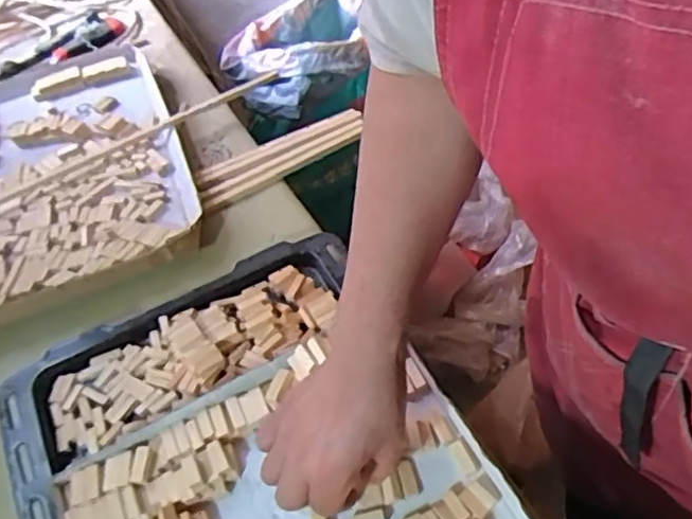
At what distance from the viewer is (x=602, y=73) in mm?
202

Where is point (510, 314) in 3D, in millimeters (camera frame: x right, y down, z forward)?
(365, 121, 1340)

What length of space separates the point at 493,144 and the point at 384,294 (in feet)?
0.58

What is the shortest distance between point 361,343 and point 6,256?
1.818ft

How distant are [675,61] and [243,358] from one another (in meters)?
0.51

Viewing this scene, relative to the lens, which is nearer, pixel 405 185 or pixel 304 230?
pixel 405 185

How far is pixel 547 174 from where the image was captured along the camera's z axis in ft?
0.76

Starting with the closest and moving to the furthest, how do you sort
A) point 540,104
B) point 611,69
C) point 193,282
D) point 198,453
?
point 611,69, point 540,104, point 198,453, point 193,282

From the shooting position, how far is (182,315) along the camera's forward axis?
0.67m

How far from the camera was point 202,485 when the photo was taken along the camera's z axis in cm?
51.1

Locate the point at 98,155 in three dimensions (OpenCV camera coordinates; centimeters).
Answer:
(-31.5, -13.3, 90.4)

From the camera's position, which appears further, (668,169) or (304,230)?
(304,230)

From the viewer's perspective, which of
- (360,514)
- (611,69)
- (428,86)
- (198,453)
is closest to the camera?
(611,69)

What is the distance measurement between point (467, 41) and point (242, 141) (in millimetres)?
696

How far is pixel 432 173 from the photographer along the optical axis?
1.328ft

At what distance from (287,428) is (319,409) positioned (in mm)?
30

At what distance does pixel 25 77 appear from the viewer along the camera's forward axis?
1113 mm

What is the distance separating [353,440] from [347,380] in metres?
0.04

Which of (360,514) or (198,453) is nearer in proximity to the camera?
(360,514)

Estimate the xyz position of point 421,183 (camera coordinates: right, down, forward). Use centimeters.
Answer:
(5.0, -4.8, 40.6)

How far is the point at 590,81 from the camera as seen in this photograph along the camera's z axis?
0.672 ft

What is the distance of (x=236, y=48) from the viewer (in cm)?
134.8

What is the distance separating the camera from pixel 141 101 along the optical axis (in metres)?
0.98
